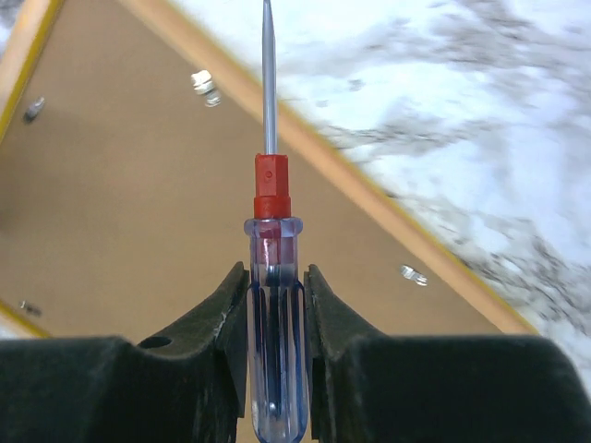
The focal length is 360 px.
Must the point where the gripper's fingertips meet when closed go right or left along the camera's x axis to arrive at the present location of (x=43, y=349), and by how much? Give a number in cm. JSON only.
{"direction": "left", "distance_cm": 1.8}

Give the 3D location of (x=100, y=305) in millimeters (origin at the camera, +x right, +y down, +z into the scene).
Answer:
(-182, 74, 330)

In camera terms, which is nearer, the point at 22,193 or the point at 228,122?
the point at 228,122

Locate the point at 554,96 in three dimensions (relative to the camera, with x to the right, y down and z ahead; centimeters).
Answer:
(16.3, -8.1, 22.8)

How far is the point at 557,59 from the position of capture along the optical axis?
22.0 cm

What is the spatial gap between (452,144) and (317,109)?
96 mm

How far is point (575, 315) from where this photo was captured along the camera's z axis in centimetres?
27.9

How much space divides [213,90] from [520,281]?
0.269 metres

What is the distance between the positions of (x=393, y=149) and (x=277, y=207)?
0.153m

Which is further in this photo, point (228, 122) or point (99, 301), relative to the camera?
point (99, 301)

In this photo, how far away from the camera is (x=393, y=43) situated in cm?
22.9

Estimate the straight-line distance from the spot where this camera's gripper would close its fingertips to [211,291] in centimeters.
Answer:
17.9

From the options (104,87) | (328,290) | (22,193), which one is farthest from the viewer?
(22,193)

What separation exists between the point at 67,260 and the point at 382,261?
271 millimetres

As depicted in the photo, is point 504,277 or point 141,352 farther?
point 504,277

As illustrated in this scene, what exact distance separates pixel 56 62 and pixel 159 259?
16.3 centimetres

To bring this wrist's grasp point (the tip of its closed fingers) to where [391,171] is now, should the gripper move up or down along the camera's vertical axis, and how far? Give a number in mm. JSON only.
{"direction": "up", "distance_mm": 57}

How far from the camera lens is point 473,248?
27.1cm

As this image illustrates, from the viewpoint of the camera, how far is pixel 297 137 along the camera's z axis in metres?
0.247

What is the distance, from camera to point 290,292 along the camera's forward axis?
0.124 metres

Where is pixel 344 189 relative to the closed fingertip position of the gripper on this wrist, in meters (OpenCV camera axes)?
(0.038, -0.044, 0.106)

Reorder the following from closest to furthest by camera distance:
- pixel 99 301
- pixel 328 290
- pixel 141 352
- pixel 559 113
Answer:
pixel 141 352
pixel 328 290
pixel 559 113
pixel 99 301

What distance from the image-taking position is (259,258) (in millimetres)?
125

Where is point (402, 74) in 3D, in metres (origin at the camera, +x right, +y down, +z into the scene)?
(0.068, -0.098, 0.235)

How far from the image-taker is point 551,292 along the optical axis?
0.902 feet

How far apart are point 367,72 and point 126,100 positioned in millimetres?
171

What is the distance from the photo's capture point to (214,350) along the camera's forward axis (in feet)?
0.208
